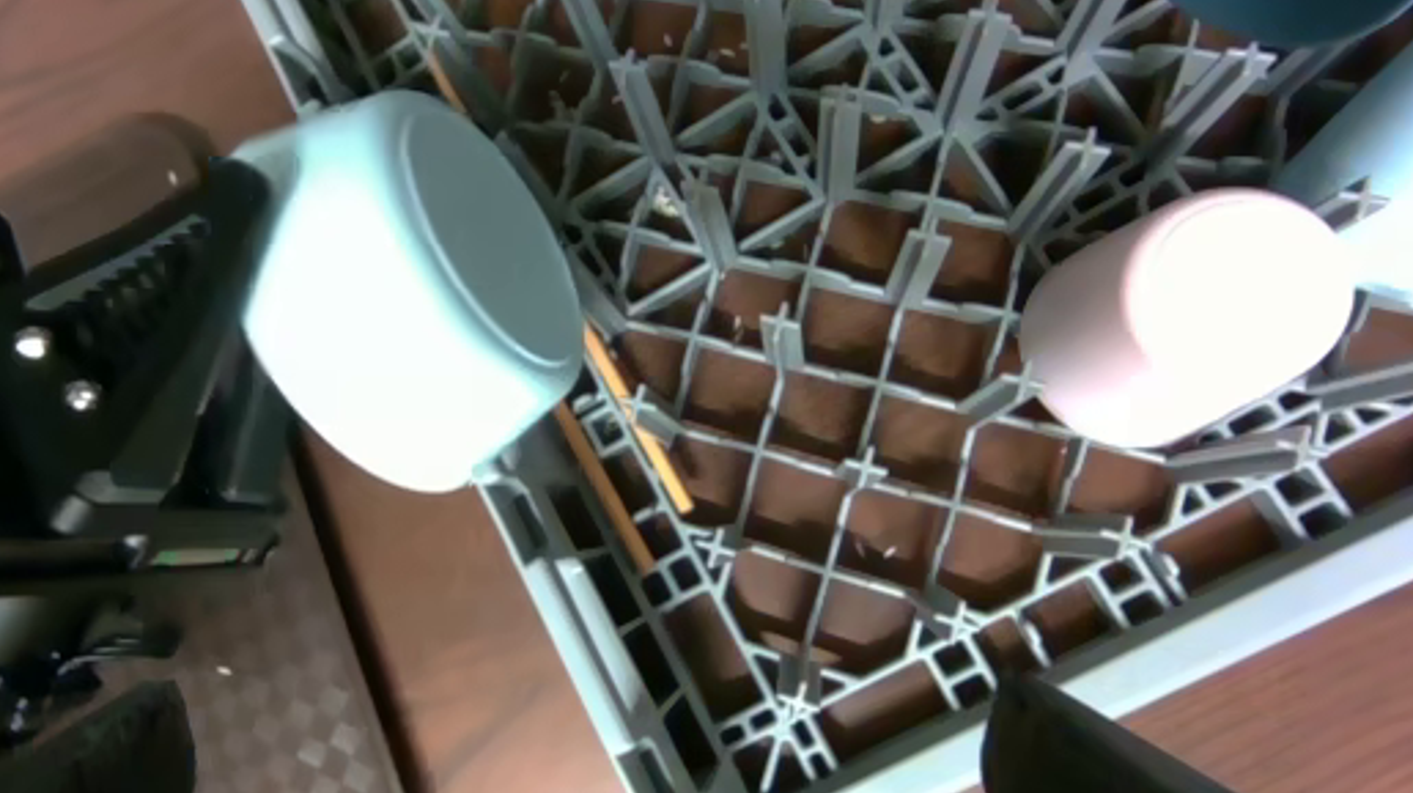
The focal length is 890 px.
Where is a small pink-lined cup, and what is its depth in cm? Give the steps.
Location: (1181, 308)
Edges: (1140, 221), (1239, 411)
Apparent span = √((1239 - 1140)² + (411 - 221)²) = 214 px
Physical span ≈ 6.2 cm
Distance from the camera = focal length · physical span / apparent span = 890 · 6.2 / 214 = 25.8 cm
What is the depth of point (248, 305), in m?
0.223
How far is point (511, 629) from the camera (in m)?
0.390
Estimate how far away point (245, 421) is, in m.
0.228
